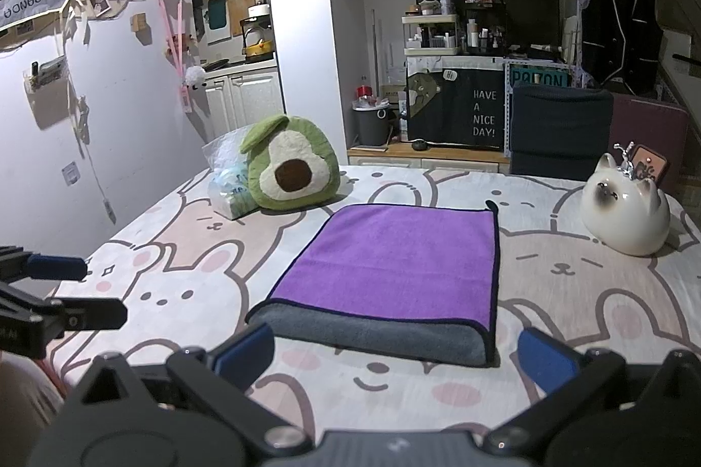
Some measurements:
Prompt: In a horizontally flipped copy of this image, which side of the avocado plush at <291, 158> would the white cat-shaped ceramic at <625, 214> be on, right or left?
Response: left

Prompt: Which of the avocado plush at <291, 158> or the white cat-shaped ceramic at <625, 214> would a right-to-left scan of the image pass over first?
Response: the white cat-shaped ceramic

